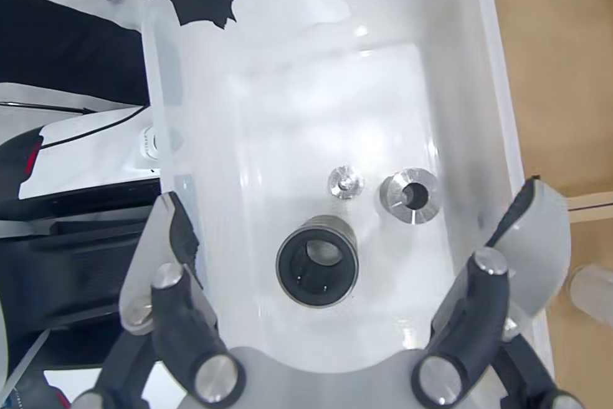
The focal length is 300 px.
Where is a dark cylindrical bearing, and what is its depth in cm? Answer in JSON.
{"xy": [317, 265], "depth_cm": 19.2}
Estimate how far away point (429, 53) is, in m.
0.245
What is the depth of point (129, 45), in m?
0.524
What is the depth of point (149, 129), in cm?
48.6
